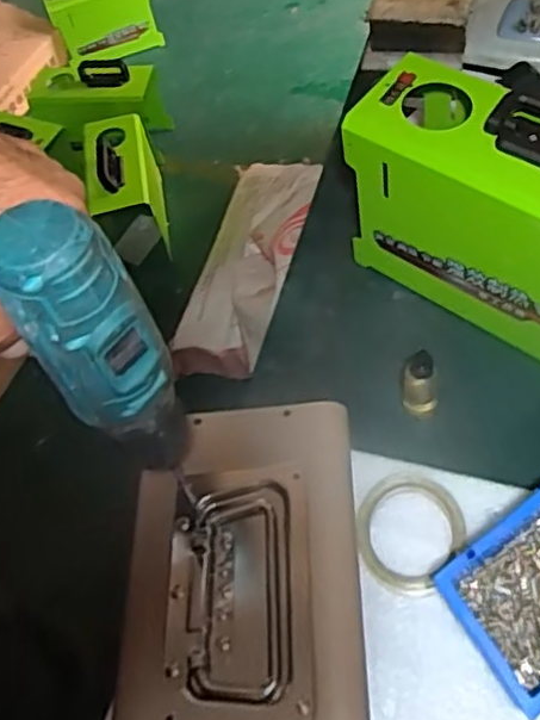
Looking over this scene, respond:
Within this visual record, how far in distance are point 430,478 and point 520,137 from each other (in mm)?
340

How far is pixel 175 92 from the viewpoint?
205.1 centimetres

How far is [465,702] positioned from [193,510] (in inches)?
12.81

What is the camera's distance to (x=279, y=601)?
1.573 ft

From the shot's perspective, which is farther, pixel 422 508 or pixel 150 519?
pixel 422 508

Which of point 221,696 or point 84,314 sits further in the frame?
point 221,696

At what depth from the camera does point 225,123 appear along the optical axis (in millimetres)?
2006

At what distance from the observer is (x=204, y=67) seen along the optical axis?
2.10 m

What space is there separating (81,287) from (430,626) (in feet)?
1.68

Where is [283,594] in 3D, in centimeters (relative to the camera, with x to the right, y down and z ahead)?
(1.2, 12.8, 48.0)

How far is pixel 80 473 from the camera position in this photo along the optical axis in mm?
1617

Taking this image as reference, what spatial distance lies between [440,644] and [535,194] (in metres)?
0.39

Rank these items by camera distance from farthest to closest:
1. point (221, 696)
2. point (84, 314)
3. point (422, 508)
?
point (422, 508)
point (221, 696)
point (84, 314)

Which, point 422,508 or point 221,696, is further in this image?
point 422,508

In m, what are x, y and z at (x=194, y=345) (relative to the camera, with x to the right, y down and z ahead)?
(-0.150, -0.050, 1.582)

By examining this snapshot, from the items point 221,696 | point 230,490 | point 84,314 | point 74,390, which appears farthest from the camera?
point 230,490

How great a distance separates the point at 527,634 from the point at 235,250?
3.678 feet

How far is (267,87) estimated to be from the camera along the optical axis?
205.3cm

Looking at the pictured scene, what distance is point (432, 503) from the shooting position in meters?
0.73

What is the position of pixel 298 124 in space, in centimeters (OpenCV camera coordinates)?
(7.8, -67.0, 196.1)

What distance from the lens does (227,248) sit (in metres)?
1.65

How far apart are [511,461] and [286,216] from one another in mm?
682

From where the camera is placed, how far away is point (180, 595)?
1.573 ft
